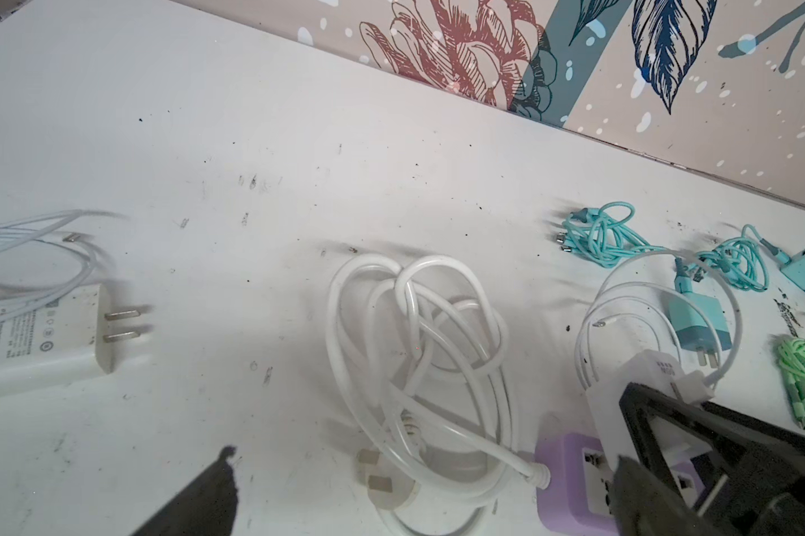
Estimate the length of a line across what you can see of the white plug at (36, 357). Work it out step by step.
Real size ≈ 3.6 cm
Opposite edges: (28, 312), (42, 387)
Size in pixels = sqrt((42 - 28)^2 + (387 - 312)^2) = 76 px
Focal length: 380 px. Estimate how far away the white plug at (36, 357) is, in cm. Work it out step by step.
Depth = focal length * real size / size in pixels = 380 * 3.6 / 76 = 18.0 cm
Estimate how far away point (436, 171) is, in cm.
38.9
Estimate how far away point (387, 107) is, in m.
0.424
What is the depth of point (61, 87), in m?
0.306
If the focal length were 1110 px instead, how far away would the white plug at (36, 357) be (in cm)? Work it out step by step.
Depth = focal length * real size / size in pixels = 1110 * 3.6 / 76 = 52.6 cm
